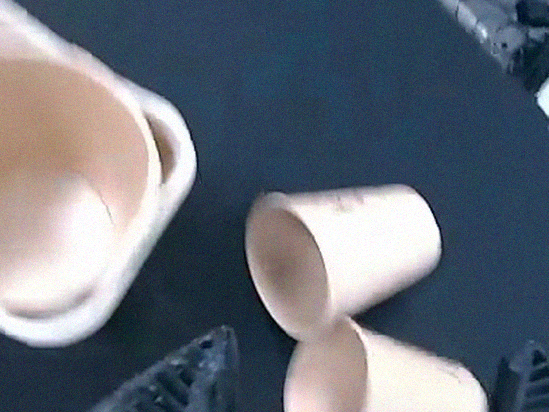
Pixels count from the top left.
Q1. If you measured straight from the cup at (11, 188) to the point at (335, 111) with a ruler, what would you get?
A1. Looks like 8.0 inches.

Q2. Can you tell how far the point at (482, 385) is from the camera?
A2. 16.1 inches or so.

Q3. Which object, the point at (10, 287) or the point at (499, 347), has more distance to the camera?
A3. That would be the point at (499, 347).

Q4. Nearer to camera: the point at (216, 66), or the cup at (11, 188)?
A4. Should be the cup at (11, 188).

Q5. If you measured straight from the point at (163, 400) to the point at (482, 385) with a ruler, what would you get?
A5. Roughly 14.0 inches in a straight line.

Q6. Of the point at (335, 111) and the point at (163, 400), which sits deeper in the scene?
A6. The point at (335, 111) is further.

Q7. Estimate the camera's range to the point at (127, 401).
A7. The point at (127, 401) sits about 4.0 inches away.

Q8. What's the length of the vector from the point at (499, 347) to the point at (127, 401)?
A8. Looks like 14.7 inches.

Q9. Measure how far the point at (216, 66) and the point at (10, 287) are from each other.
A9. I get 6.9 inches.

